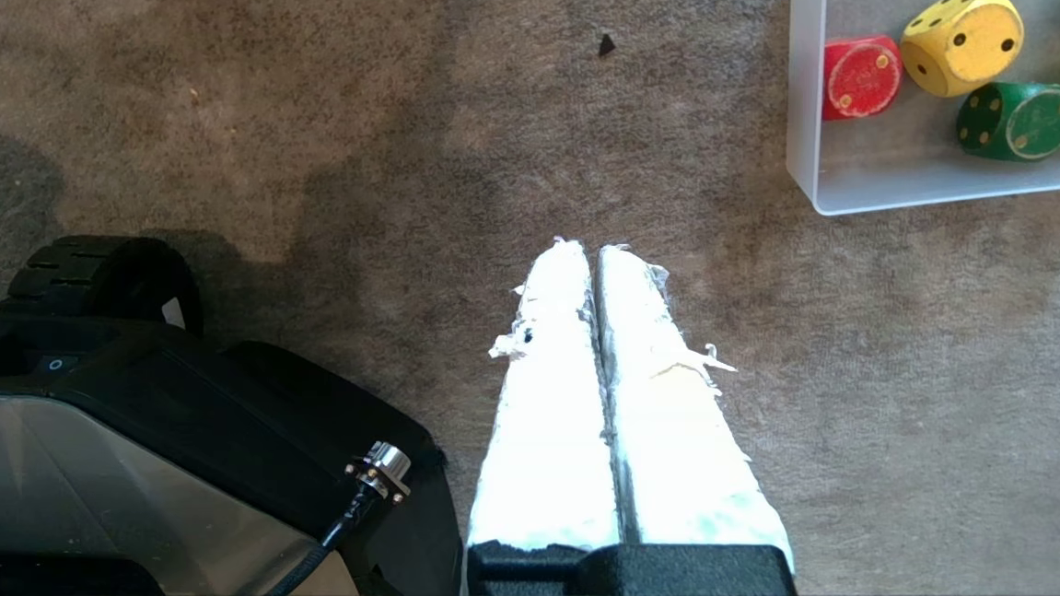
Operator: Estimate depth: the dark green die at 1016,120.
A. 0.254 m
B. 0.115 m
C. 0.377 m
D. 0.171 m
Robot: C.
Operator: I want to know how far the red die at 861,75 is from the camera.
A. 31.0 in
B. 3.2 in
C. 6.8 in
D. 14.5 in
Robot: D.
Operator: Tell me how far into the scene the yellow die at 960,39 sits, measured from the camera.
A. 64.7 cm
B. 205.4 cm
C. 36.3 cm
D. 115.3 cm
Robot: C.
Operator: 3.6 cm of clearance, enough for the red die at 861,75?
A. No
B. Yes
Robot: A.
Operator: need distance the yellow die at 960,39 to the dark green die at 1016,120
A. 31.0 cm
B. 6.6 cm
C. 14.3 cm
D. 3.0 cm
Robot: B.
